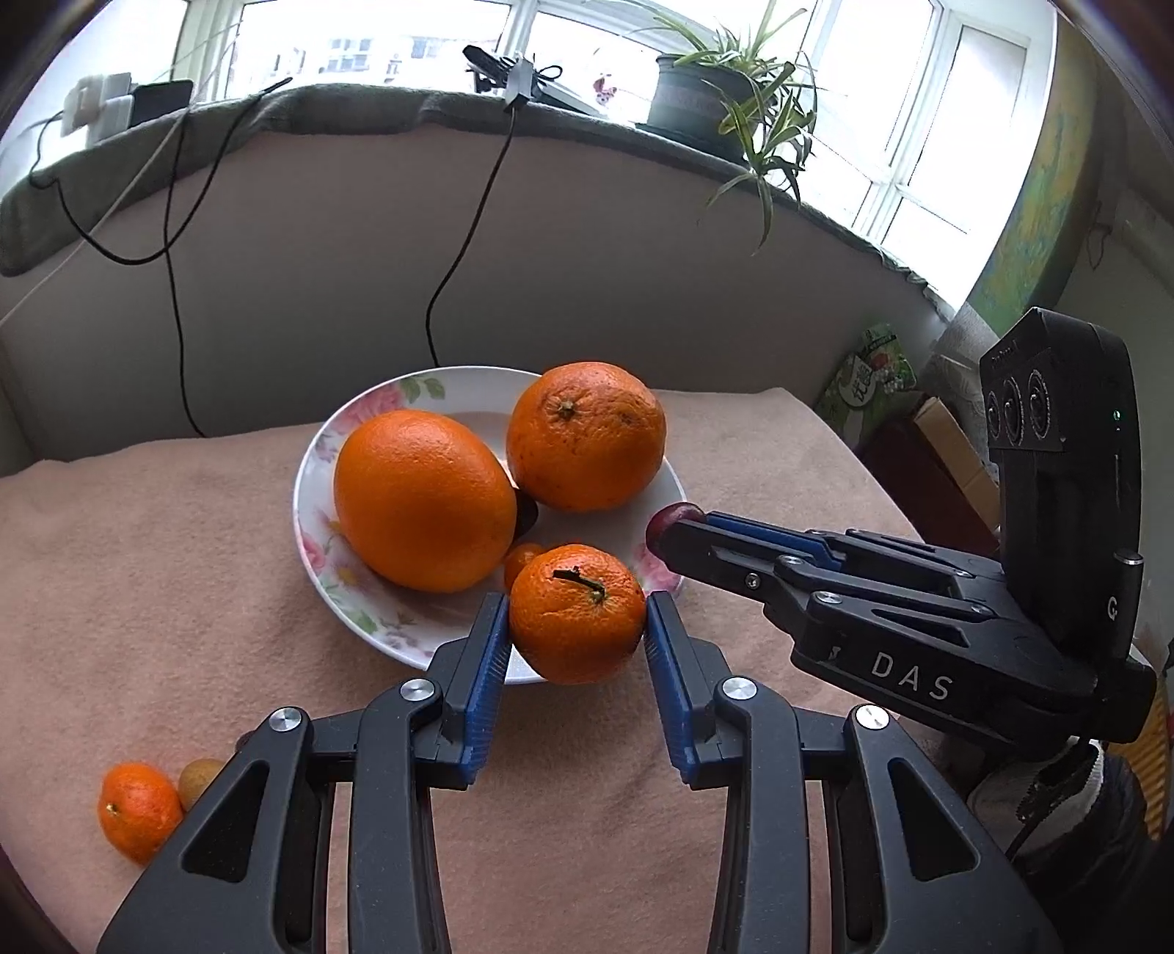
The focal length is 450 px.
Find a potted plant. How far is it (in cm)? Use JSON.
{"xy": [698, 111], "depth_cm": 34.5}
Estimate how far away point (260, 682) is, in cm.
12.9
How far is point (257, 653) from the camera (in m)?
0.136
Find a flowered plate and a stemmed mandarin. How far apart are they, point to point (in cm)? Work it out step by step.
Flowered plate: pixel (382, 624), depth ≈ 13.9 cm
Stemmed mandarin: pixel (577, 611), depth ≈ 10.2 cm
Difference across the image ≈ 6.9 cm
Depth difference = 13.9 - 10.2 = 3.7 cm
Total distance = sqrt(difference across the image^2 + depth difference^2) = sqrt(6.9^2 + 3.7^2) = 7.8 cm
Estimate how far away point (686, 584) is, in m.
0.219
